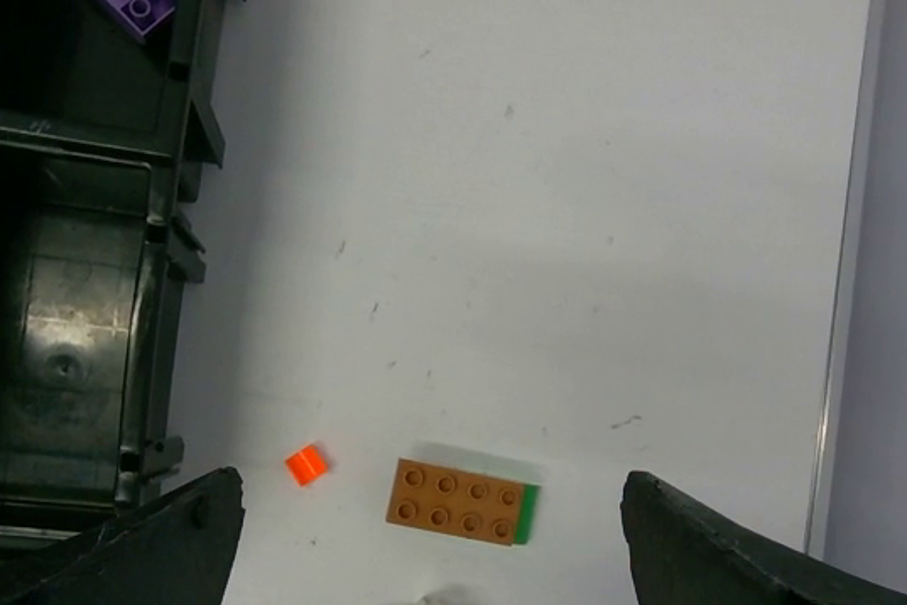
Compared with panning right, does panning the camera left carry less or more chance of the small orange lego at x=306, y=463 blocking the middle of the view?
More.
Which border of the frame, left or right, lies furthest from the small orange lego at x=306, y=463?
Right.
